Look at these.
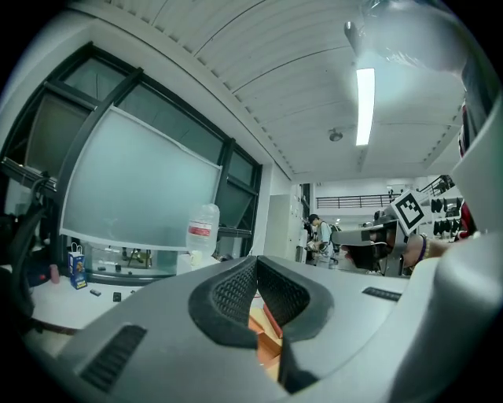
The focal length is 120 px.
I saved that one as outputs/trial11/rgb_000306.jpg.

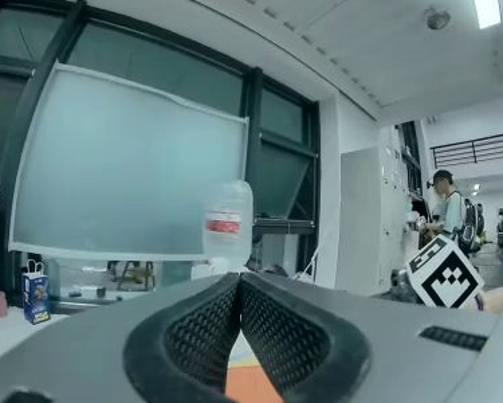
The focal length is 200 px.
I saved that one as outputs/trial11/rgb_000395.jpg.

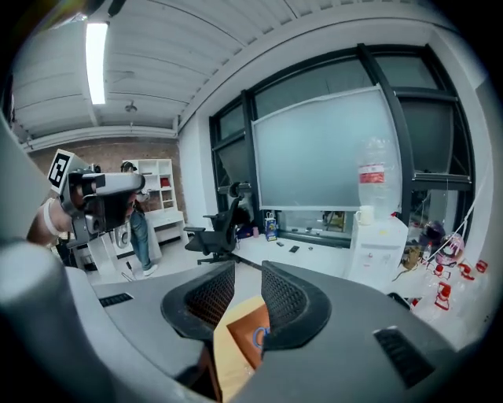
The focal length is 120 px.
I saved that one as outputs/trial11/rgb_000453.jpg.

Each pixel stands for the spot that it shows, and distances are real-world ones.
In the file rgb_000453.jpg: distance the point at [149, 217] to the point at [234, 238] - 1.82 metres
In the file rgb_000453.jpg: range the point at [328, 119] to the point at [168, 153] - 3.12 metres
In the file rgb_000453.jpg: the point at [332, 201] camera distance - 1.10 metres
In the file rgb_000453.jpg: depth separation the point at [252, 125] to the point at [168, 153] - 0.90 metres
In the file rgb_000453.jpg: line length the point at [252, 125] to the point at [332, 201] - 1.42 metres
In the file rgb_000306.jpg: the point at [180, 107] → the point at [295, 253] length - 3.03 metres
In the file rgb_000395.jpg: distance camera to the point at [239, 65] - 1.70 metres
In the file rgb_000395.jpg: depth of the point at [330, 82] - 2.02 metres
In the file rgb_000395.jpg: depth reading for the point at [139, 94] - 1.21 metres
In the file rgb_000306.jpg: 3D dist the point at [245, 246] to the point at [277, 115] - 2.41 metres
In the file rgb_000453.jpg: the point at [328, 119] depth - 0.94 metres
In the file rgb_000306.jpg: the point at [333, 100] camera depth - 1.15 metres
